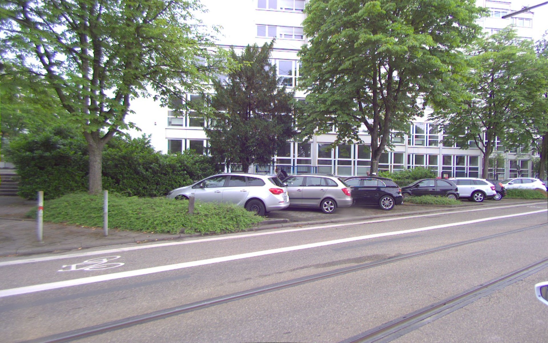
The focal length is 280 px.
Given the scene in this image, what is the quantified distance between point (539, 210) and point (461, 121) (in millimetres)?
11877

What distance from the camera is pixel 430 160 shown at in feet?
120

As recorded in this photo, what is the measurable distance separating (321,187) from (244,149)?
19.3 feet

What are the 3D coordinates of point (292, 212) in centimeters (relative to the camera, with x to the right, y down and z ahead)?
(62, 141, 1059)

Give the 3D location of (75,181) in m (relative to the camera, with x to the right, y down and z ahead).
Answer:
(-8.41, 0.33, 11.77)

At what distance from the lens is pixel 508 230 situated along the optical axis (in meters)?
7.65

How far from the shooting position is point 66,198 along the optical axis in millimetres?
8383

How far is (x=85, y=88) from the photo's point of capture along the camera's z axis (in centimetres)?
842

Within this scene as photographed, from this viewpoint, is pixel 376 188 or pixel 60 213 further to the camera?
pixel 376 188

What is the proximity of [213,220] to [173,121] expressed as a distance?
18.5 meters

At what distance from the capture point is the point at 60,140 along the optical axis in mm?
11861

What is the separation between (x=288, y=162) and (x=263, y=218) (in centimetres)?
1643

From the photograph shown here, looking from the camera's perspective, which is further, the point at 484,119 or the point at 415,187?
the point at 484,119

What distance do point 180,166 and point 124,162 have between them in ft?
8.37

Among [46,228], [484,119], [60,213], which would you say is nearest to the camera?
[46,228]

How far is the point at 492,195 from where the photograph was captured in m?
18.0

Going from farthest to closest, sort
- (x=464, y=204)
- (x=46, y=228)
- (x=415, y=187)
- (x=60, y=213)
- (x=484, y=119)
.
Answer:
(x=484, y=119) > (x=415, y=187) > (x=464, y=204) > (x=60, y=213) > (x=46, y=228)

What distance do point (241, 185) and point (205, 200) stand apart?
4.38 ft

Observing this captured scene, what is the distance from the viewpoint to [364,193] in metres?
12.7

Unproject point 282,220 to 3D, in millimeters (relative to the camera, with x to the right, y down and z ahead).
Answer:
(200, 1402, 8721)

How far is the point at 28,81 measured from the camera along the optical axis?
8.98 m

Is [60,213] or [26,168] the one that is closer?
[60,213]

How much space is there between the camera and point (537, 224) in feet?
28.5
